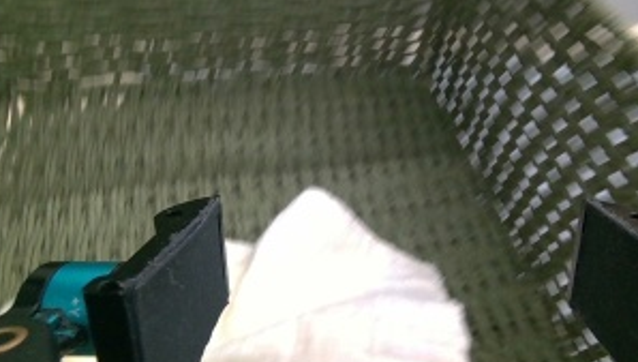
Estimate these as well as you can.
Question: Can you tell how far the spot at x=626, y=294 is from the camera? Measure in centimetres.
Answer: 7.8

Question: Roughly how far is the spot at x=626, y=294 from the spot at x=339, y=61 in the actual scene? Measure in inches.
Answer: 9.7

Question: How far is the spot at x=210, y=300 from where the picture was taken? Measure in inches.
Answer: 3.6

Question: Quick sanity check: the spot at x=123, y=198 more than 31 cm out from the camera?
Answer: No

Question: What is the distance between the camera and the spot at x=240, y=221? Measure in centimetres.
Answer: 23.0

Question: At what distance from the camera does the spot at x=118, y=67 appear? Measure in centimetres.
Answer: 27.7

